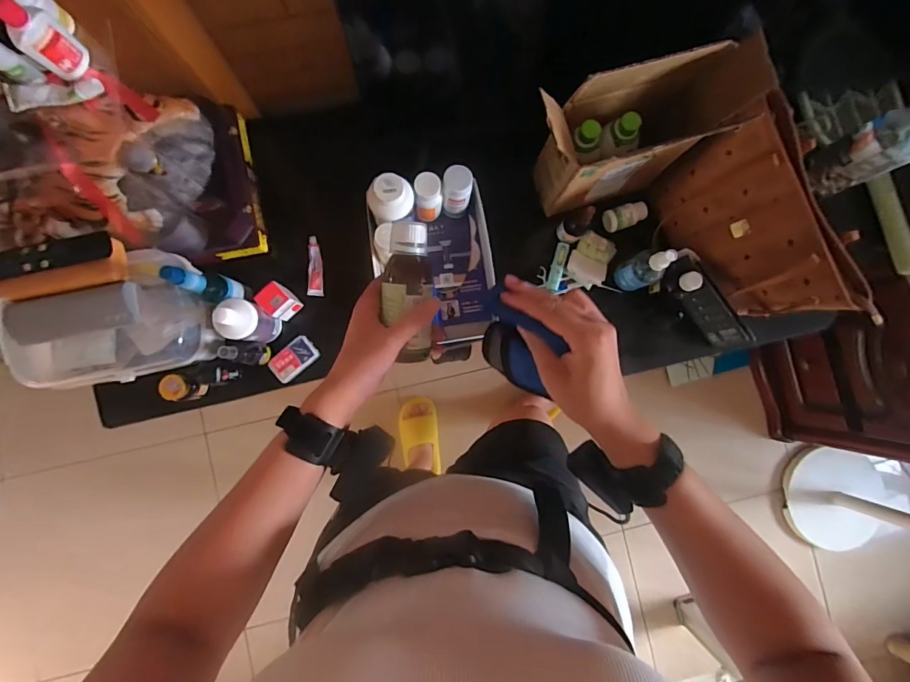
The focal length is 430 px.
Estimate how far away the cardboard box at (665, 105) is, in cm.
66.8
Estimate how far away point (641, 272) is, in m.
0.710
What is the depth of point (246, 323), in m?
0.667
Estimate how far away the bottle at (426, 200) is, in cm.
76.0
